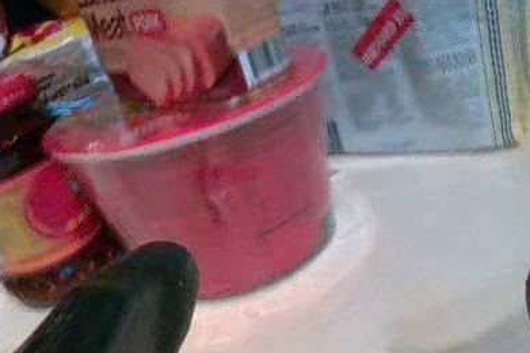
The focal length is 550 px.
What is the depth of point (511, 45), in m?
0.294
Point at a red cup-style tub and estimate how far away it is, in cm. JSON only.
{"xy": [225, 181], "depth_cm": 22.2}
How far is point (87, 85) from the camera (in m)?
0.291
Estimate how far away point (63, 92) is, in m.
0.289
